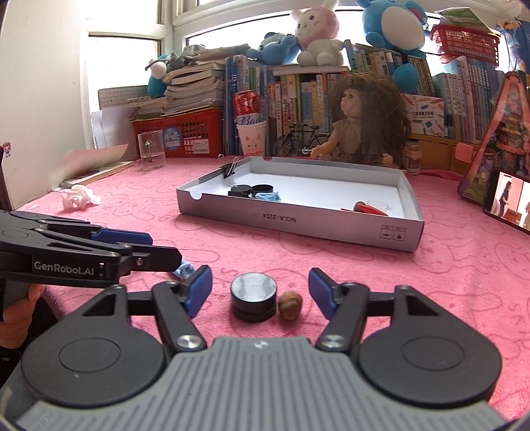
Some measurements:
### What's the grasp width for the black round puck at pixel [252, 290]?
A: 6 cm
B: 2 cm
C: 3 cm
C: 3 cm

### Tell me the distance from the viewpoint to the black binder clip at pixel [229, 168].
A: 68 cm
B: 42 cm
B: 42 cm

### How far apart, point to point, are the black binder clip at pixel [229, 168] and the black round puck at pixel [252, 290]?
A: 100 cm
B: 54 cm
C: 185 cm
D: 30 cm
D: 30 cm

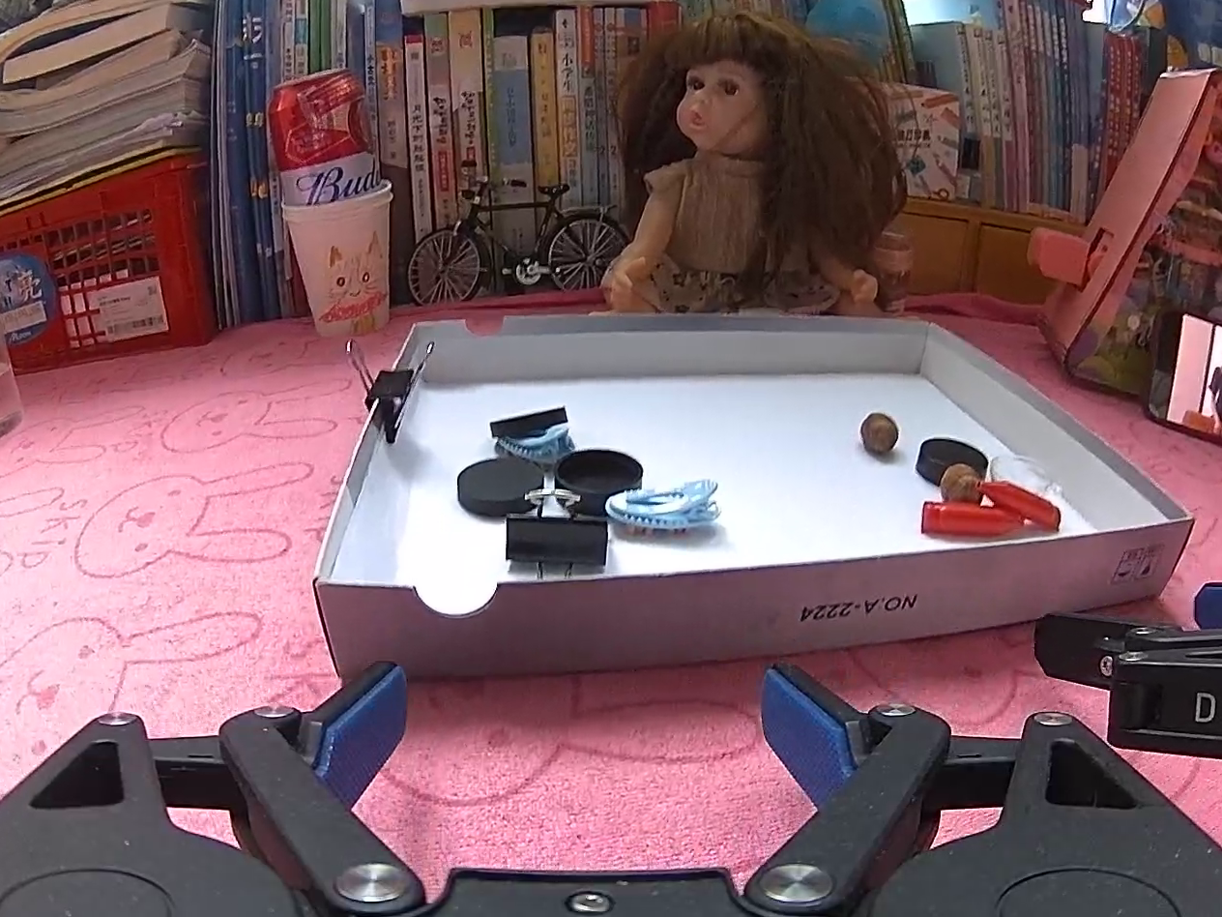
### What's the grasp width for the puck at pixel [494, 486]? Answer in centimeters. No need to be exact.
3 cm

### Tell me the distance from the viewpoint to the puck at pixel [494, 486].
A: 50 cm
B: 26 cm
B: 26 cm

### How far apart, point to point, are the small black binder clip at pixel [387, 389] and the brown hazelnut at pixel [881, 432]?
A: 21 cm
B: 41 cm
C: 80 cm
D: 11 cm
A: 21 cm

